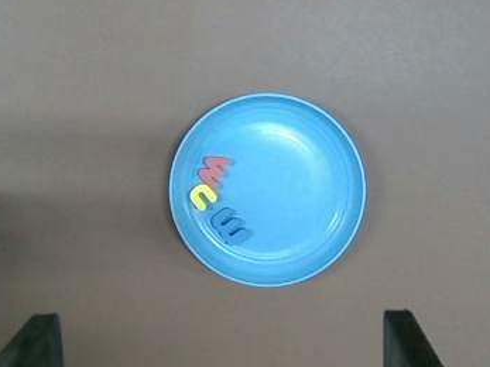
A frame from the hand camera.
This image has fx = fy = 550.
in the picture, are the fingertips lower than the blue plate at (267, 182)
Yes
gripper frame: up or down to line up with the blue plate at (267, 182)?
Down
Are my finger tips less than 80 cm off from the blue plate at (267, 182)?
Yes
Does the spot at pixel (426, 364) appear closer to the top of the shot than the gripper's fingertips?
No
